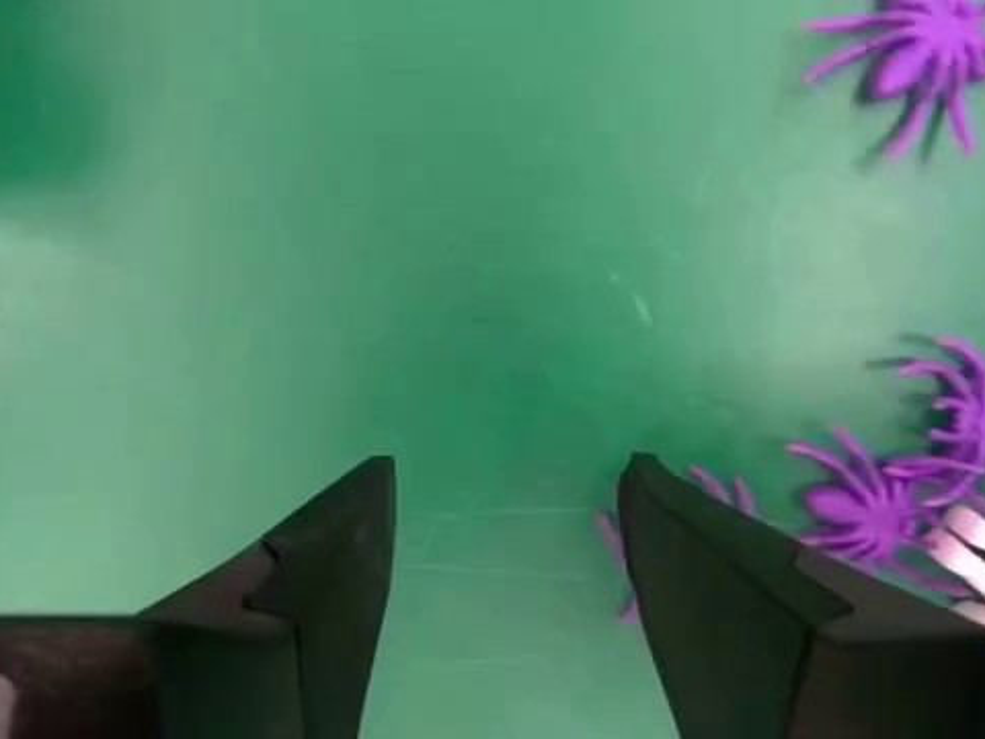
Operator check: the purple spider at 934,42 left or right of TCP? Right.
wrist view, fingers at the purple spider at 934,42, up or down? Up.
